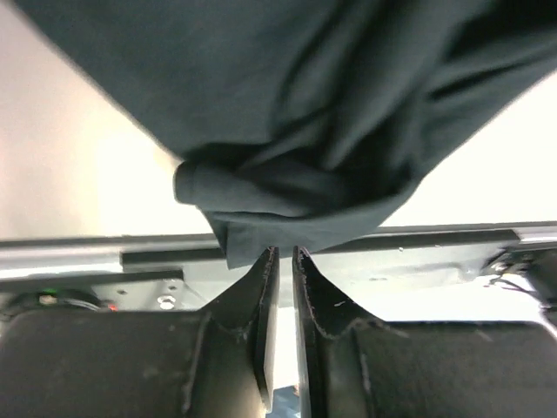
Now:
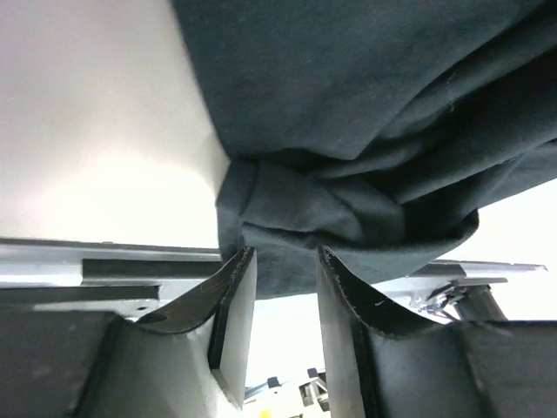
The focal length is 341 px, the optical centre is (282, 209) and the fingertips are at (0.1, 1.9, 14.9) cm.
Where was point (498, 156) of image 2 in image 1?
[366, 115]
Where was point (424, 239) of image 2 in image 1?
[364, 200]
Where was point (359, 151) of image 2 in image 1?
[267, 135]
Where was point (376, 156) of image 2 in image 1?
[288, 135]
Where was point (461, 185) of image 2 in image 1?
[378, 142]
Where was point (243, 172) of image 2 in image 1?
[184, 172]
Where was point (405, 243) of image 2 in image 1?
[348, 206]
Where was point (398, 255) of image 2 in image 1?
[346, 217]
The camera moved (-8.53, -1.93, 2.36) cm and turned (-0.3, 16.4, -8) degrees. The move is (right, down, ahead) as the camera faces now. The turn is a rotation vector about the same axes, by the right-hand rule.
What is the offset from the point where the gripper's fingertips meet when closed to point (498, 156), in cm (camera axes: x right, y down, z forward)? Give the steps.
Match in image 1: (366, 115)
Lens distortion: small
Without the rotation = (366, 115) rotated by (0.3, -16.4, 8) degrees = (279, 122)
Disparity in x = 279 − 498 = -219 px
Pixels from centre = 279 − 282 = -3 px
Depth = (focal length × move right − pixels from centre × move ahead) ÷ disparity = (341 × (-8.53) − (-3) × 2.36) ÷ (-219) = (-2908.73 − (-7.08)) ÷ (-219) = -2901.65 ÷ (-219) = 13.2 cm
Right of the camera = (x − centre x) × depth ÷ focal length = (498 − 282) × 13.2 ÷ 341 = 8.4 cm
Down from the camera = (y − centre y) × depth ÷ focal length = (156 − 209) × 13.2 ÷ 341 = -2.1 cm
From the fingertips = (right, down, depth) − fingertips = (8.4, -2.1, 13.2) − (0.1, 1.9, 14.9) = (8.3, -4.0, -1.7) cm
Between the fingers? no
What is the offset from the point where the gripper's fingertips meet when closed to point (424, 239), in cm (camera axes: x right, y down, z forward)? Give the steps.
Match in image 1: (364, 200)
Lens distortion: small
Without the rotation = (364, 200) rotated by (0.3, -16.4, 8) degrees = (266, 203)
Disparity in x = 266 − 424 = -158 px
Pixels from centre = 266 − 282 = -16 px
Depth = (focal length × move right − pixels from centre × move ahead) ÷ disparity = (341 × (-8.53) − (-16) × 2.36) ÷ (-158) = (-2908.73 − (-37.76)) ÷ (-158) = -2870.97 ÷ (-158) = 18.2 cm
Right of the camera = (x − centre x) × depth ÷ focal length = (424 − 282) × 18.2 ÷ 341 = 7.6 cm
Down from the camera = (y − centre y) × depth ÷ focal length = (239 − 209) × 18.2 ÷ 341 = 1.6 cm
From the fingertips = (right, down, depth) − fingertips = (7.6, 1.6, 18.2) − (0.1, 1.9, 14.9) = (7.5, -0.3, 3.3) cm
Between the fingers? no
